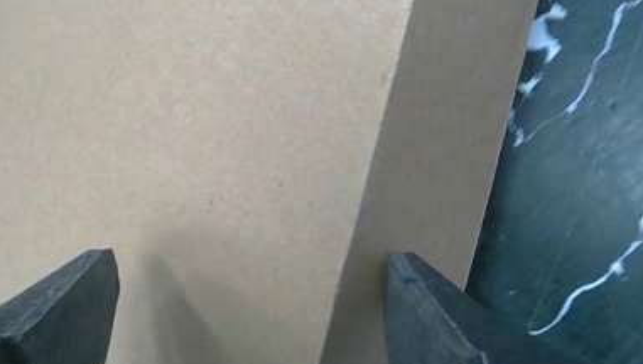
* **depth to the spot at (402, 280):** 124 millimeters
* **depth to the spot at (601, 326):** 196 millimeters
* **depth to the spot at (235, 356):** 148 millimeters
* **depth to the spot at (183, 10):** 167 millimeters
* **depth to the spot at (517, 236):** 207 millimeters
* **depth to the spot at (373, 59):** 142 millimeters
